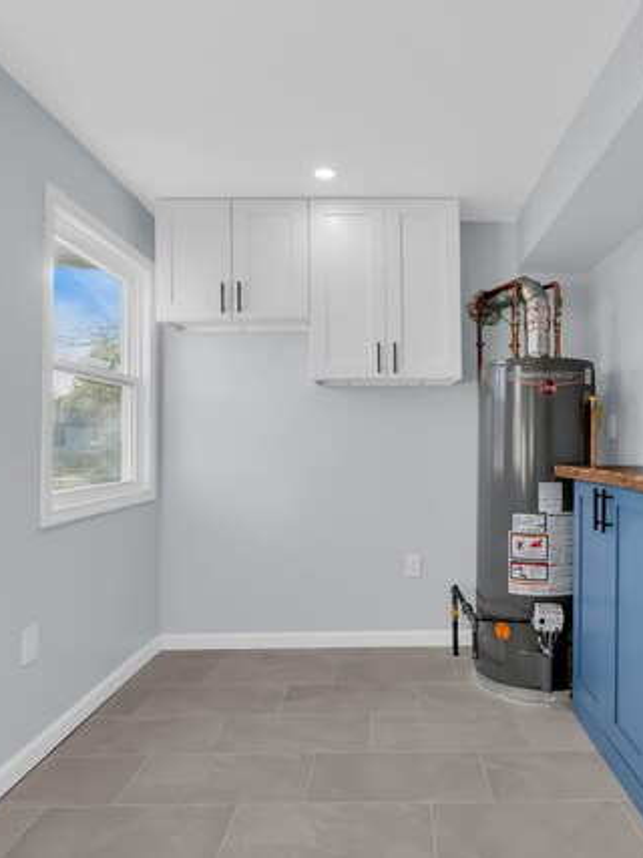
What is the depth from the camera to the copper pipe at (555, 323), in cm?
277.7
